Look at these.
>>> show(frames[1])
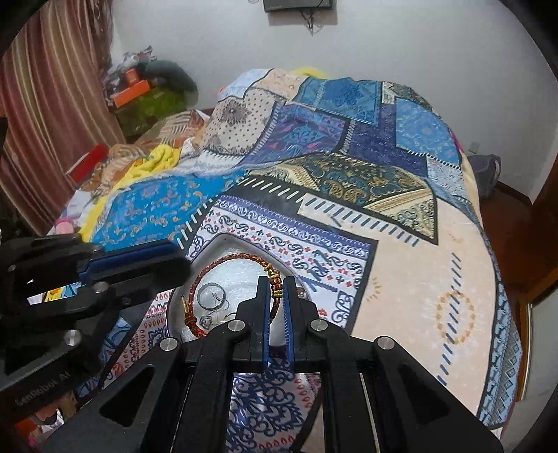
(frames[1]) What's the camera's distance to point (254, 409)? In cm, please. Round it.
11

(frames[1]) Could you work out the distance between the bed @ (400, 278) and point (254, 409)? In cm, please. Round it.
16

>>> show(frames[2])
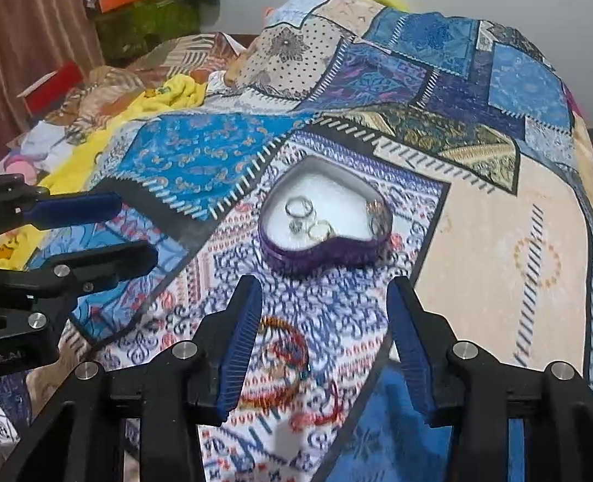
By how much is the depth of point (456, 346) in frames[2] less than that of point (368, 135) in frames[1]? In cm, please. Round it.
38

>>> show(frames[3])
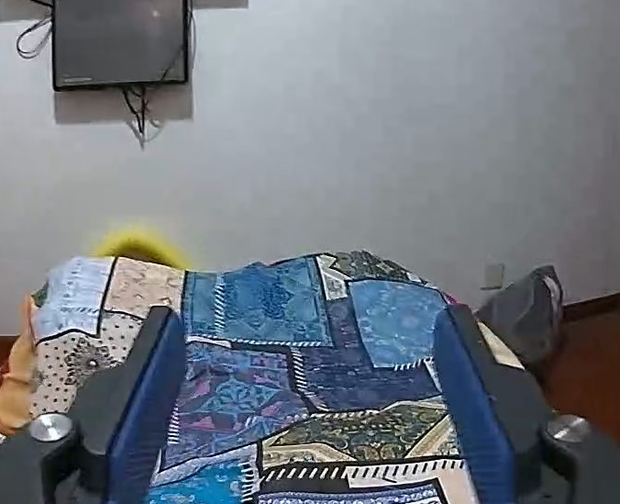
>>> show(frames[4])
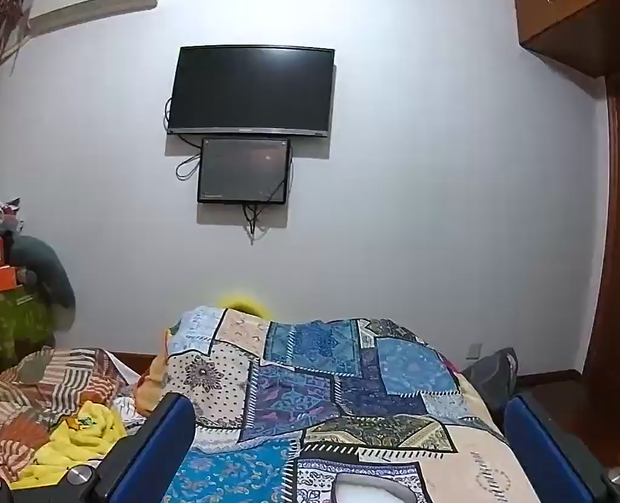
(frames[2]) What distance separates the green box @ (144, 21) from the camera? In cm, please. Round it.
128

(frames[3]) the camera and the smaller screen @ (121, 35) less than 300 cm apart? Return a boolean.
True

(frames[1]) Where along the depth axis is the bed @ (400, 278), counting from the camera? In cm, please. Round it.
17

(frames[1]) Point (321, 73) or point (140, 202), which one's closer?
point (140, 202)

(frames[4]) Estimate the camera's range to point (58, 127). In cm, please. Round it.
156

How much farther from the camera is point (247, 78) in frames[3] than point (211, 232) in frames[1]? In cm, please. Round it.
139

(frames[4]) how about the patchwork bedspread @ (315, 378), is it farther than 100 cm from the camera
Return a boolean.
False

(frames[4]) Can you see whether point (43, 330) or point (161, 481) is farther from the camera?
point (43, 330)

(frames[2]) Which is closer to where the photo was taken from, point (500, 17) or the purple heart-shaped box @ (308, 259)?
purple heart-shaped box @ (308, 259)

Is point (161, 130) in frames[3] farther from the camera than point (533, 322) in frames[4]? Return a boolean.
False

